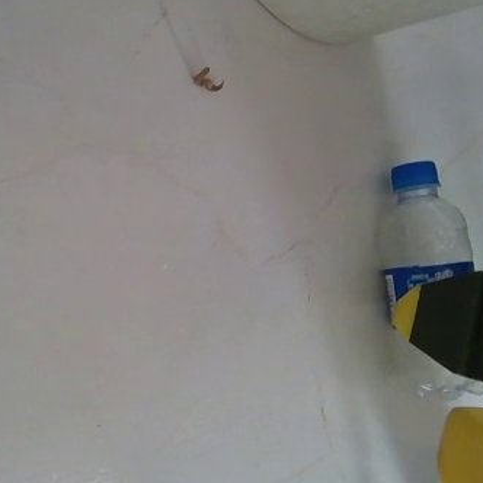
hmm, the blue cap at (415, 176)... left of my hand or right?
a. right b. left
a. right

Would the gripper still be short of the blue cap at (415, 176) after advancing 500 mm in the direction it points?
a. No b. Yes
a. No

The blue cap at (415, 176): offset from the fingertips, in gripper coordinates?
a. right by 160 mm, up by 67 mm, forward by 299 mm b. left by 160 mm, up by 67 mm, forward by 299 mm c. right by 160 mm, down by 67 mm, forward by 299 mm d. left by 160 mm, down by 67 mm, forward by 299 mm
c. right by 160 mm, down by 67 mm, forward by 299 mm

